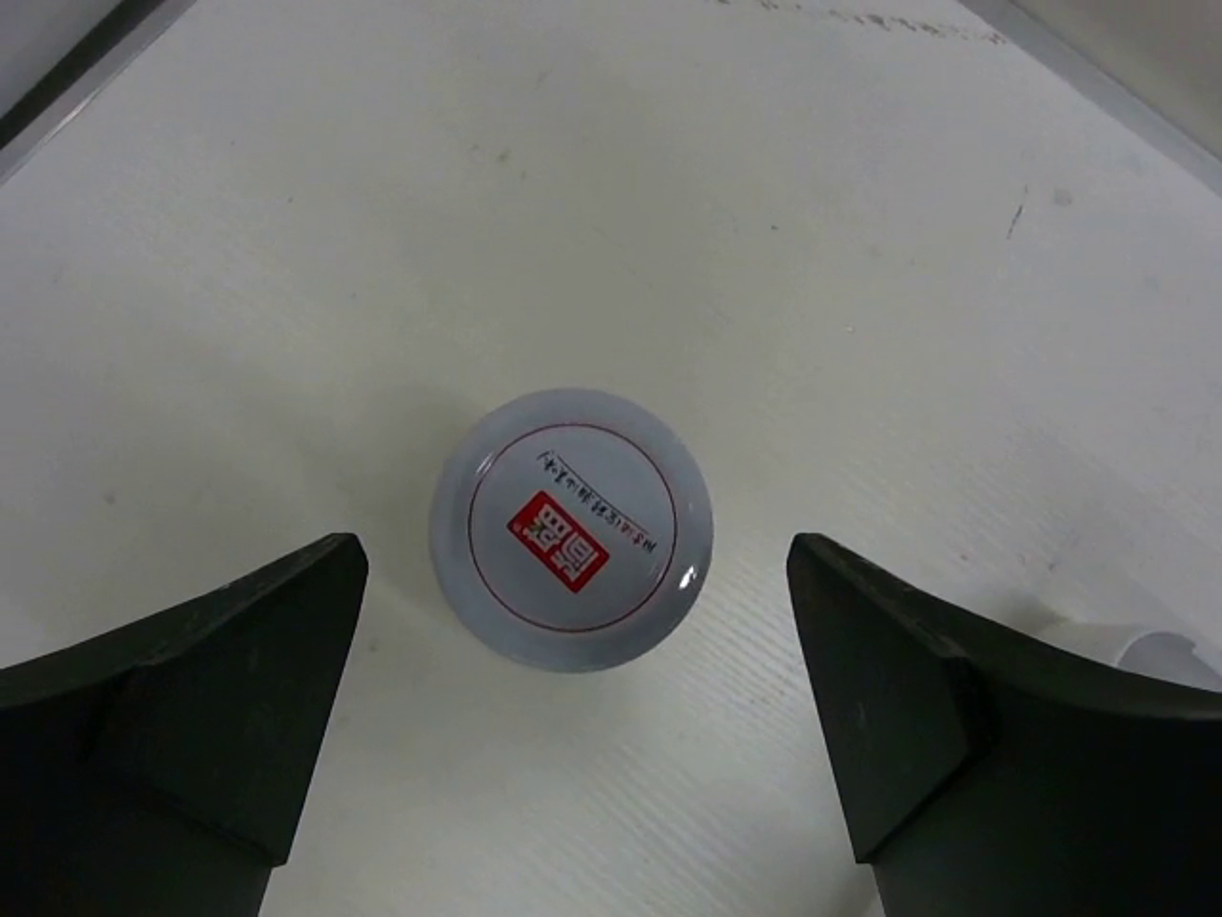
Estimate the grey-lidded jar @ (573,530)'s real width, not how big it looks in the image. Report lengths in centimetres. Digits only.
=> 6
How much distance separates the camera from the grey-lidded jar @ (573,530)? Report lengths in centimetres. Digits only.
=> 16
